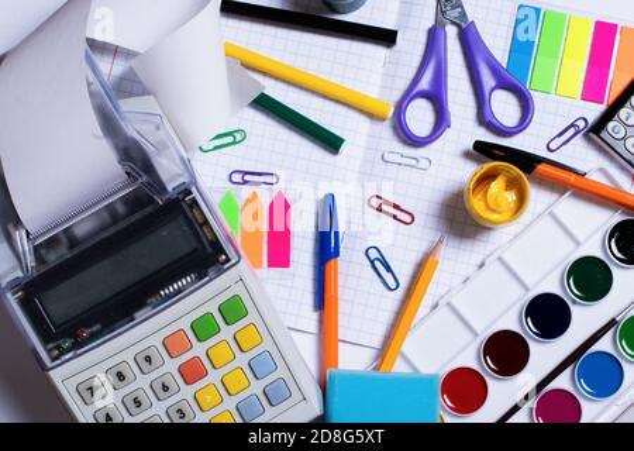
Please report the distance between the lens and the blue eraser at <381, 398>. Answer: Roughly 74.3 centimeters.
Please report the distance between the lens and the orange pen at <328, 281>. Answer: Roughly 76.6 centimeters.
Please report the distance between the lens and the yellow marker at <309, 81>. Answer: Roughly 77.9 centimeters.
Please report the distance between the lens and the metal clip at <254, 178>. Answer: Roughly 78.1 centimeters.
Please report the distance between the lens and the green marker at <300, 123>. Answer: Roughly 77.8 centimeters.
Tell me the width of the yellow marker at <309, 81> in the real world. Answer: 0.9 centimeters
